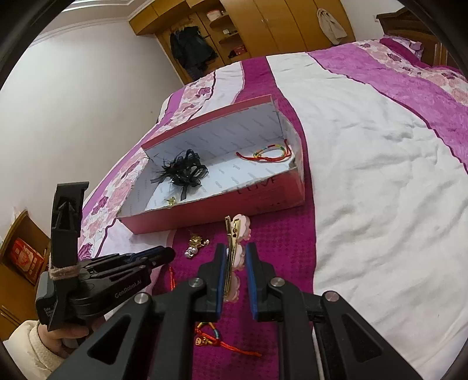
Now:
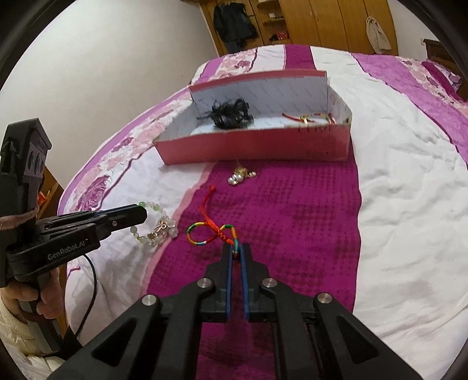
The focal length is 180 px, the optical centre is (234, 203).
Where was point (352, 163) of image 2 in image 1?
[309, 208]
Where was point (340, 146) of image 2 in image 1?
[291, 192]
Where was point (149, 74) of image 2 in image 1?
[119, 117]
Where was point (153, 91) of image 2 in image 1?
[126, 133]
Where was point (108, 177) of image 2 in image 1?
[91, 245]
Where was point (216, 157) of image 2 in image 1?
[175, 225]
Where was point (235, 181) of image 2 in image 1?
[190, 254]
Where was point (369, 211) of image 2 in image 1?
[327, 268]
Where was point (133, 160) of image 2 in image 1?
[108, 227]
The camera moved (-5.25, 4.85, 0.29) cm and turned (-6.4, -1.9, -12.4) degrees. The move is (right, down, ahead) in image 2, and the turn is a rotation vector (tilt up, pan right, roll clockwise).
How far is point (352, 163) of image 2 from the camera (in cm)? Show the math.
Same point in image 1: (309, 208)
Lens distortion: too large to triangulate
Depth by eye ≈ 17.0 cm
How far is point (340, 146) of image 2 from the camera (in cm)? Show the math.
Same point in image 1: (291, 192)
Lens distortion: too large to triangulate
Depth by eye ≈ 16.8 cm
